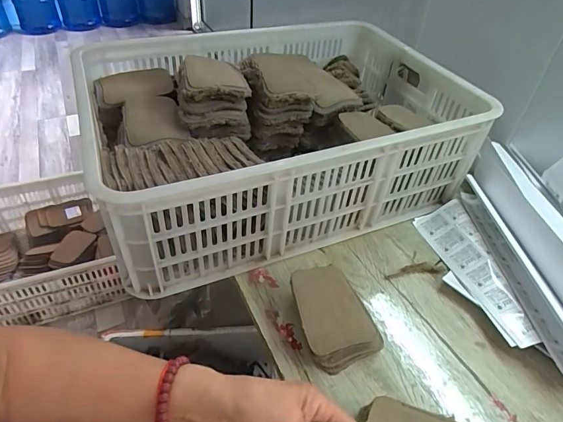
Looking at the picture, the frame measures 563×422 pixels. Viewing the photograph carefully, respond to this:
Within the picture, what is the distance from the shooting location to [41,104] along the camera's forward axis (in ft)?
7.72

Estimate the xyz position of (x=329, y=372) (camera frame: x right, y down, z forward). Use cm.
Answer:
(5.8, 19.5, 49.3)

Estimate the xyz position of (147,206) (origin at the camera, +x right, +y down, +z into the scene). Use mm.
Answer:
(-147, -6, 425)

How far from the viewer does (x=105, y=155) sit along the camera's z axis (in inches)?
19.50

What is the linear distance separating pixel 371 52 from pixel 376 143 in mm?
460

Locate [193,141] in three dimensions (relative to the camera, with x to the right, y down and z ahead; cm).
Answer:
(-12.3, -9.8, 53.6)

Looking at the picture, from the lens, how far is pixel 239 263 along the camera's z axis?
58.8 cm

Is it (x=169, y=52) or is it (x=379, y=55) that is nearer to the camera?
(x=169, y=52)

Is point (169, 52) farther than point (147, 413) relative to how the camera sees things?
Yes

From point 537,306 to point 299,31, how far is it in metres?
0.67

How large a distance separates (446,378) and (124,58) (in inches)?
28.99

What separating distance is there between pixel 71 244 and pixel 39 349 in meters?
1.05

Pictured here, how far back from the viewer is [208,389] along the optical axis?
33.2 centimetres

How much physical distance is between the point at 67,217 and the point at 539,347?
133.9 centimetres

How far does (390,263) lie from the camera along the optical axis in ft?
2.07

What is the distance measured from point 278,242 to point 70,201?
41.61 inches

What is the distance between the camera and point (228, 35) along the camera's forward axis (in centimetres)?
76.5

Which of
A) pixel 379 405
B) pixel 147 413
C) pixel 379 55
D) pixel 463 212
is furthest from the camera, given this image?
pixel 379 55

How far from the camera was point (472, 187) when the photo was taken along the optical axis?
740 millimetres

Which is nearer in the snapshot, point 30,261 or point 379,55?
point 379,55

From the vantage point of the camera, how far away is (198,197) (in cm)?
44.3

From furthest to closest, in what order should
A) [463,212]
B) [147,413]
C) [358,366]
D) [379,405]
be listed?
[463,212]
[358,366]
[379,405]
[147,413]

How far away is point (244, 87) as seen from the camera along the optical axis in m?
0.59
